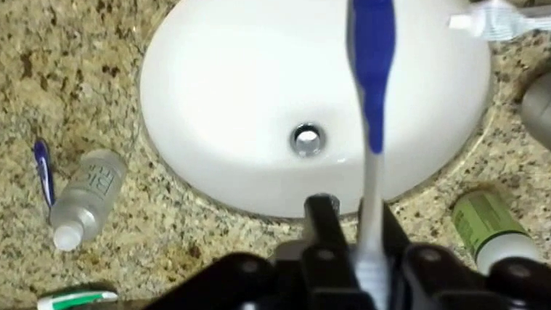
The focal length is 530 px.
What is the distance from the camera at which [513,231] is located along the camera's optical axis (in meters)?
0.62

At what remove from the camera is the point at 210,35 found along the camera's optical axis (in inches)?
24.59

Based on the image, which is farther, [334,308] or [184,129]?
[184,129]

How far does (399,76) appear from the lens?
654 millimetres

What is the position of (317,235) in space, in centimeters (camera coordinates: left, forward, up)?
(-1.1, 14.3, -2.2)

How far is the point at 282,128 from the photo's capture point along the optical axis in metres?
0.69

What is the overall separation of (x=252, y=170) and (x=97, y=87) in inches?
8.79

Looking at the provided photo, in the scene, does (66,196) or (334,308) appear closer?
(334,308)

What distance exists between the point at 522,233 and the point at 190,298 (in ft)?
1.97

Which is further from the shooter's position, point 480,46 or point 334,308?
point 480,46

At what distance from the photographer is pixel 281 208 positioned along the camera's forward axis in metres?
0.74

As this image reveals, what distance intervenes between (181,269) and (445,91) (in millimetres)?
437

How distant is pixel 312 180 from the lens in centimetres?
71.9

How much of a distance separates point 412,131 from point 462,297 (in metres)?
0.60

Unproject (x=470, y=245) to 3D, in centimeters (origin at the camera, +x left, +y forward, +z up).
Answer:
(-23.8, 66.0, -11.1)

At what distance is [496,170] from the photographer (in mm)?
705

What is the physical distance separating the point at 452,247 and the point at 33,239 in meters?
0.59

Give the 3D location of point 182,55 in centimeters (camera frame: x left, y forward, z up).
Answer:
(11.1, 63.4, 11.8)

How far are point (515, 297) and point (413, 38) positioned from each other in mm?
550

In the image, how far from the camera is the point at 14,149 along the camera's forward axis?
67.1cm

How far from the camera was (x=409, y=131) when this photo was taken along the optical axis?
0.69 meters
